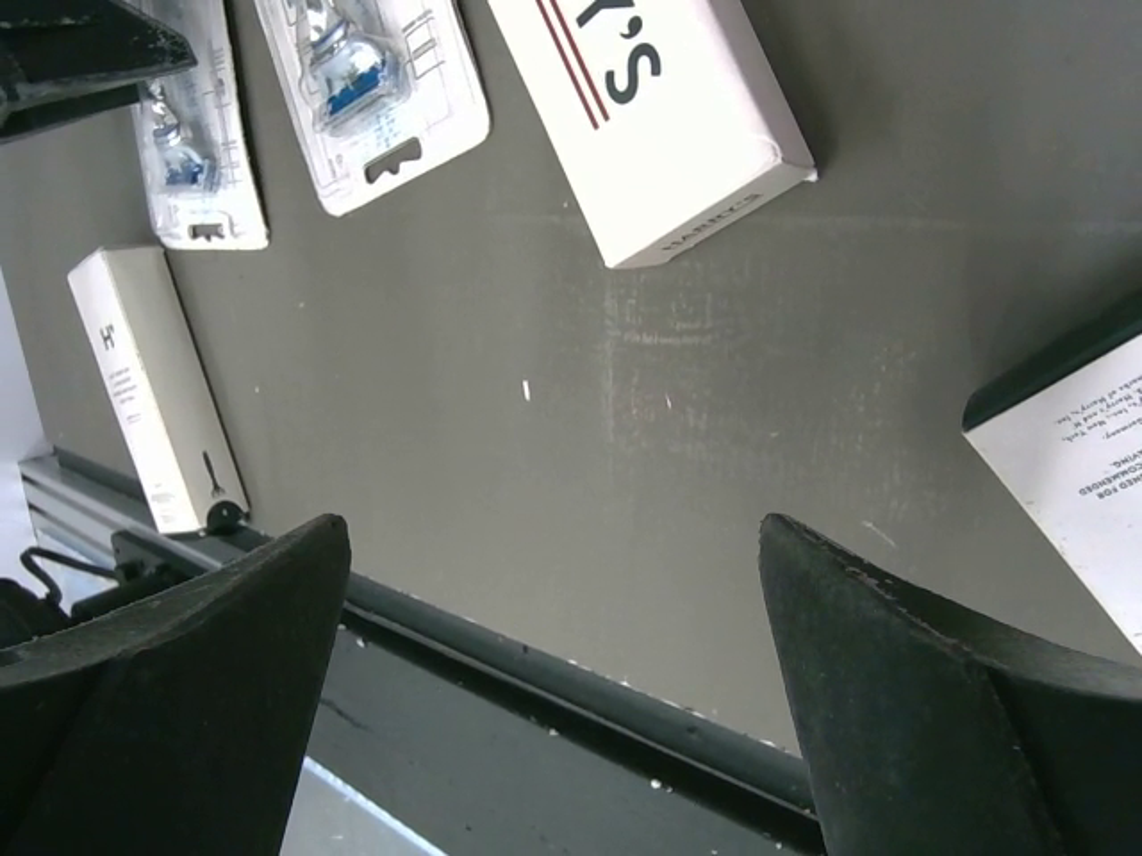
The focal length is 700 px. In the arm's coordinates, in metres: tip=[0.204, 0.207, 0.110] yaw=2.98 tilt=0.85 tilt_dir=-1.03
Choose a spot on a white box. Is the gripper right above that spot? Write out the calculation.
White box: pixel (661, 102)
Where the gripper would land: (738, 432)
Error right in the image: about -0.011 m
Error up in the image: about 0.094 m
Image right, in the arm's axes = (cos(yaw), sin(yaw)) = (cos(2.98), sin(2.98)) = (-0.987, 0.161)
Image up, in the arm's axes = (-sin(yaw), cos(yaw)) = (-0.161, -0.987)
Move = error right * image right + error up * image up = -0.011 * (-0.987, 0.161) + 0.094 * (-0.161, -0.987) = (-0.004, -0.095) m
New position = tip + move = (0.204, 0.207) + (-0.004, -0.095) = (0.200, 0.112) m
Distance to move = sqrt((-0.004)^2 + (-0.095)^2) = 0.095 m
Lined up (within 0.02 m)? 0.095 >= 0.02, so no
